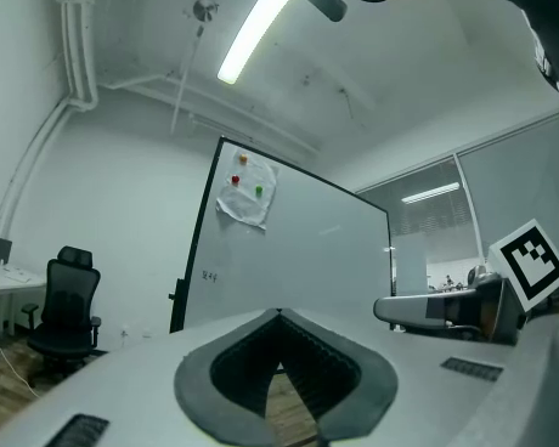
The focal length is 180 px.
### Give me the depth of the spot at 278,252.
approximately 71.1 cm

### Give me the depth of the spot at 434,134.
approximately 157.6 cm

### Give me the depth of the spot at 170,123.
approximately 226.9 cm

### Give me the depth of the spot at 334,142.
approximately 292.6 cm

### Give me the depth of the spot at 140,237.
approximately 179.6 cm

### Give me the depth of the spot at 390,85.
approximately 188.5 cm

